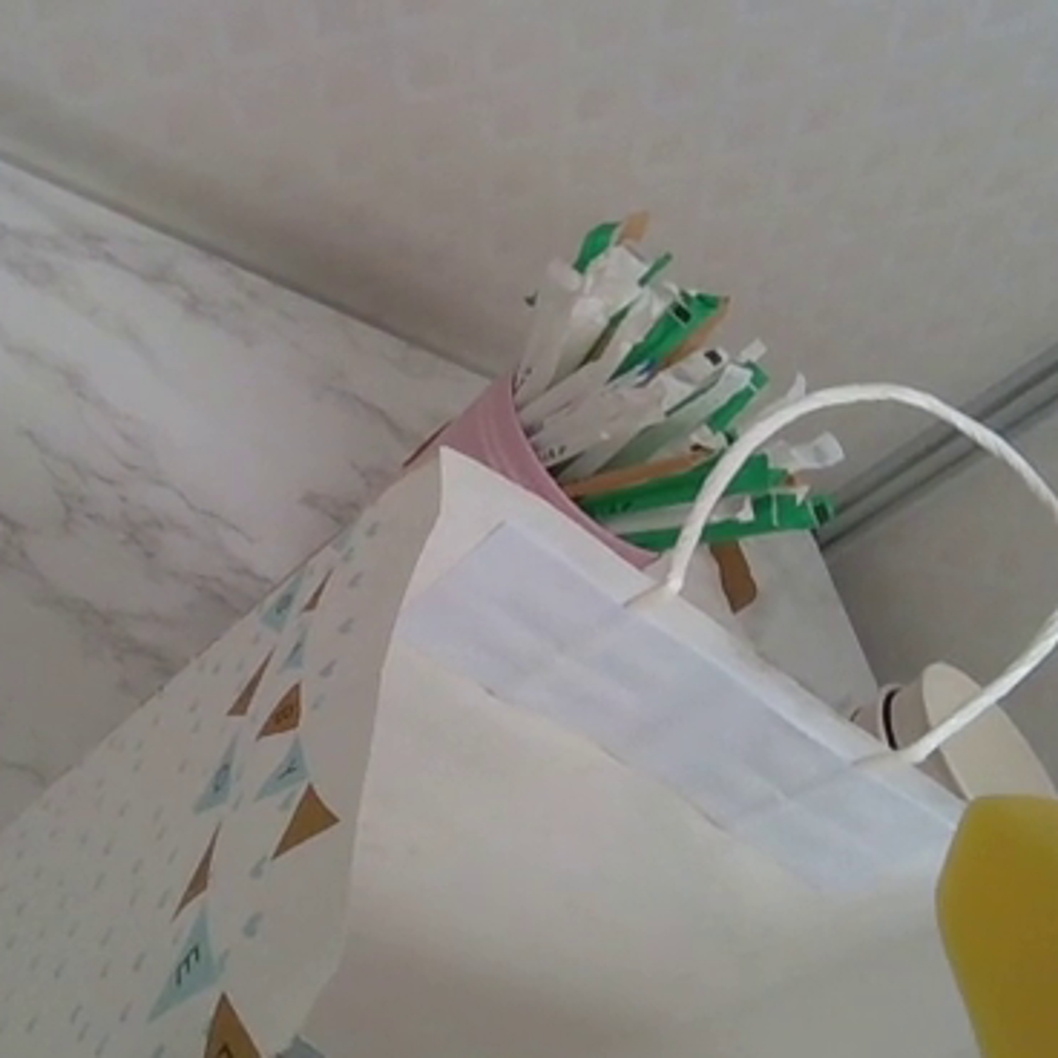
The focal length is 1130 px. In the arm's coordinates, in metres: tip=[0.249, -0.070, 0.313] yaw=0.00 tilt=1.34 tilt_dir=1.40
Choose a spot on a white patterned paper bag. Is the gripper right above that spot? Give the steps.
White patterned paper bag: pixel (602, 849)
Going straight down, the gripper lands: left of the picture
Error right in the picture ~ 0.157 m
Error up in the picture ~ 0.094 m
Picture right, in the arm's axes = (cos(yaw), sin(yaw)) = (cos(0.00), sin(0.00)) = (1.000, 0.000)
Picture up, in the arm's axes = (-sin(yaw), cos(yaw)) = (0.000, 1.000)
Move = error right * picture right + error up * picture up = 0.157 * (1.000, 0.000) + 0.094 * (0.000, 1.000) = (0.157, 0.094) m
Target = tip + move = (0.249, -0.070) + (0.157, 0.094) = (0.406, 0.024) m
Distance to move = sqrt(0.157**2 + 0.094**2) = 0.183 m
Lined up (within 0.02 m)? 0.183 >= 0.02, so no
